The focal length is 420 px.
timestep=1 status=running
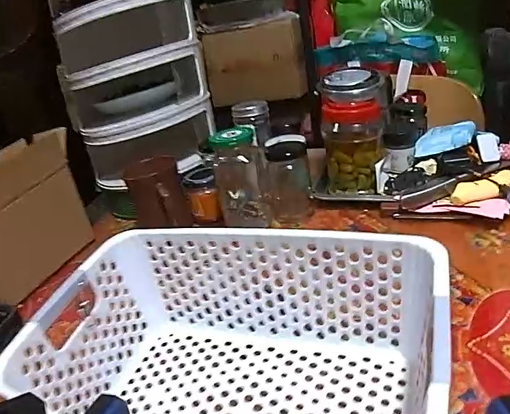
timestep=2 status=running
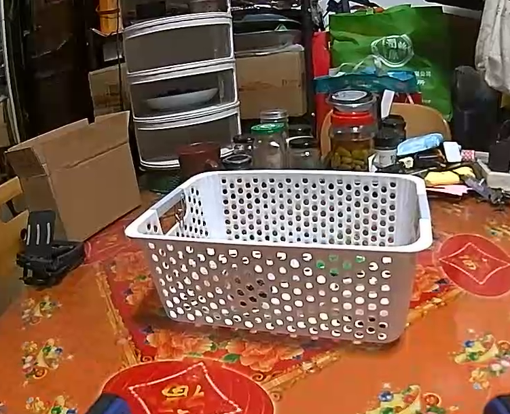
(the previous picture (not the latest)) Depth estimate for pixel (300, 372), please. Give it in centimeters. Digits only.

34.9

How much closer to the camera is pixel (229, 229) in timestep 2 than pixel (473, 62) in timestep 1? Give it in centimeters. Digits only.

31.8

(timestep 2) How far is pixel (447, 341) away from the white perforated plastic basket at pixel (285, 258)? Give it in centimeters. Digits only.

20.0

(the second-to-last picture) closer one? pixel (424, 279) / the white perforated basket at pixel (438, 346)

white perforated basket at pixel (438, 346)

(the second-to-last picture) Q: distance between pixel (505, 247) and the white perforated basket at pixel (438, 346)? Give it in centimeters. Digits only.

33.8

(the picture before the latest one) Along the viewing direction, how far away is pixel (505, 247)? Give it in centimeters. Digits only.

45.7

